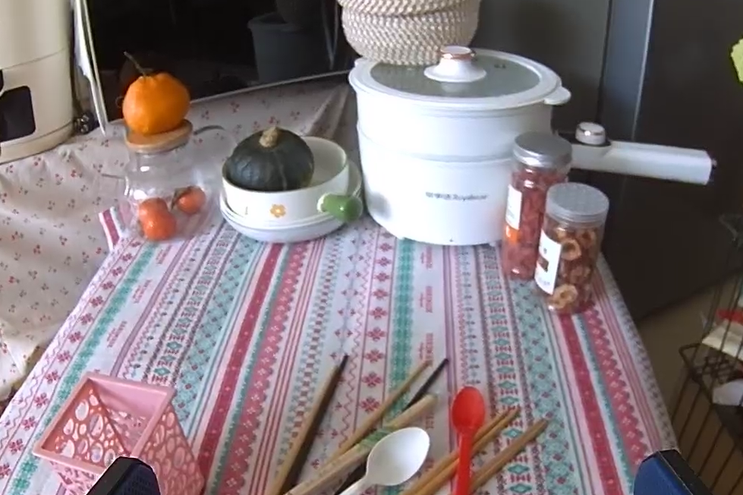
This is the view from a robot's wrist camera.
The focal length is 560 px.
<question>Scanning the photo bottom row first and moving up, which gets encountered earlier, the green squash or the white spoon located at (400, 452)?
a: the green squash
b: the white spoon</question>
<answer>b</answer>
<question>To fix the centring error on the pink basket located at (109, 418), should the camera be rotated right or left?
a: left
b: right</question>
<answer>a</answer>
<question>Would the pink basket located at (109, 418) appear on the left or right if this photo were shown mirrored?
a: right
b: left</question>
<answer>a</answer>
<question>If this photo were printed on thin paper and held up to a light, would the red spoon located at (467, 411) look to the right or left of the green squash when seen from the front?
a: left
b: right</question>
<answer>b</answer>
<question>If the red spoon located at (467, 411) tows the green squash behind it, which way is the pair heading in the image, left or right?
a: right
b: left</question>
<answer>a</answer>
